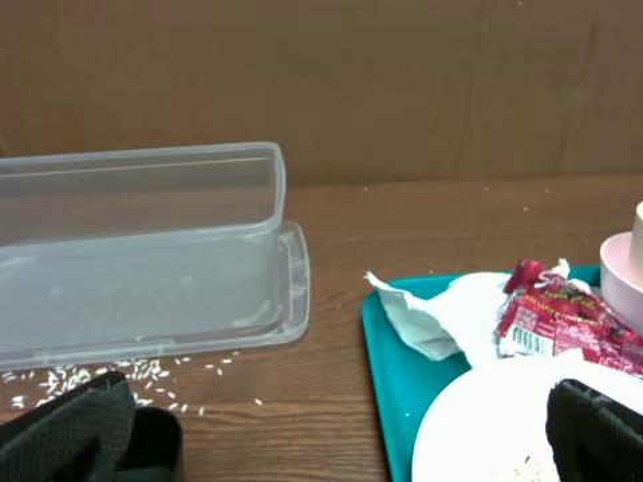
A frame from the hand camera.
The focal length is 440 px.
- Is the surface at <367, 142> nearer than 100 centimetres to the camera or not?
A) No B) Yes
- B
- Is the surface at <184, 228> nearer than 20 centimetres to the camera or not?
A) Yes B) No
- B
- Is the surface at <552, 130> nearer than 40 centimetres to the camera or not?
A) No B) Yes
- A
